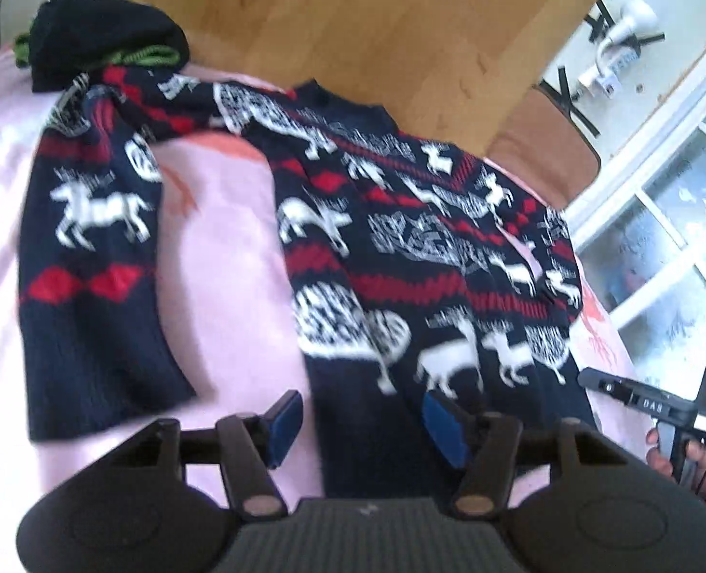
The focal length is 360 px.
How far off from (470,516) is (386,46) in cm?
57.1

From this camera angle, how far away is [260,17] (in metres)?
0.391

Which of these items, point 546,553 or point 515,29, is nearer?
point 546,553

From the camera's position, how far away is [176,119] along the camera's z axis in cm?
25.0

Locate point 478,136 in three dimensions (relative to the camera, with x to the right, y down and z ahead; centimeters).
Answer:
(22.3, -27.6, 59.2)

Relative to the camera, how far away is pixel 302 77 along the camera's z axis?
476mm

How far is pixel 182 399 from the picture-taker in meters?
0.134

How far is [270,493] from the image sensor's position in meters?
0.061

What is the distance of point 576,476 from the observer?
5.8 centimetres

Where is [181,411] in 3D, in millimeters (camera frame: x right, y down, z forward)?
(-71, 50, 131)

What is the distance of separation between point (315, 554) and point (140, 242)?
16.9 cm

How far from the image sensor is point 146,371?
0.432 ft

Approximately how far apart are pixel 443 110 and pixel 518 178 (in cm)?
23.4

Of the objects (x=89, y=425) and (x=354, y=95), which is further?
(x=354, y=95)

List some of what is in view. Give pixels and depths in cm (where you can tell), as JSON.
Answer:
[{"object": "wooden headboard", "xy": [359, 36], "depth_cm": 43.9}, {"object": "pink bed sheet", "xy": [224, 253], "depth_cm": 20.0}, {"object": "navy knit sweater", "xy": [407, 253]}, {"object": "dark bundled garment", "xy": [103, 36]}]

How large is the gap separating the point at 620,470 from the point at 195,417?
0.147 m

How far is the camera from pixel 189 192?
0.716 ft

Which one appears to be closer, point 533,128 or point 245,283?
point 245,283
